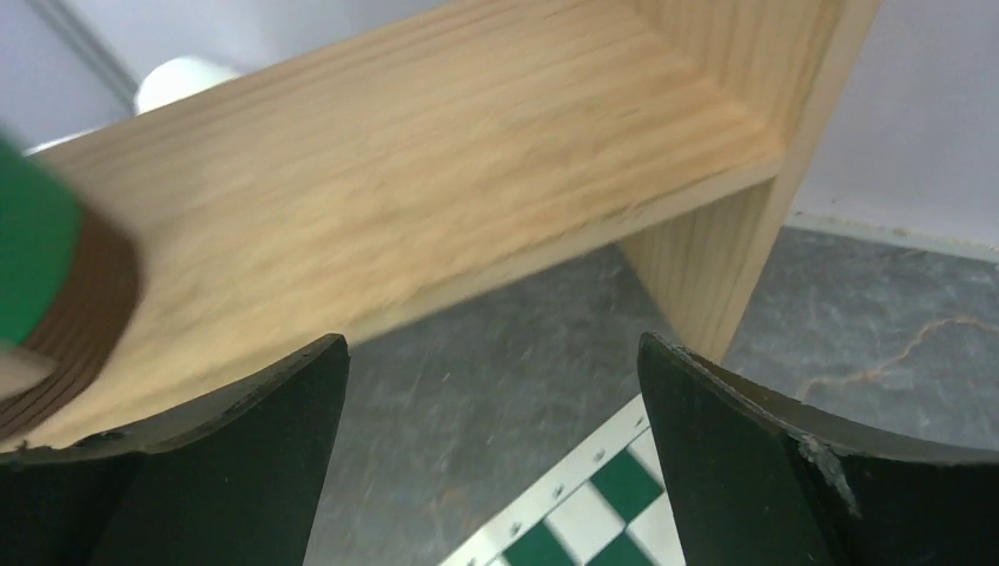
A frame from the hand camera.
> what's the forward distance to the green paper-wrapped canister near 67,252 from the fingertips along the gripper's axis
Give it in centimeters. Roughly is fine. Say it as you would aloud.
four centimetres
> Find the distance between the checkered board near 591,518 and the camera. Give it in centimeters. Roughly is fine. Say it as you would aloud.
thirty-three centimetres
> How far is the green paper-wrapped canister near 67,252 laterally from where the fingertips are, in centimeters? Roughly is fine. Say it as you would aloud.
left: sixteen centimetres
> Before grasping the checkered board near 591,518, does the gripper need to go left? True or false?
false
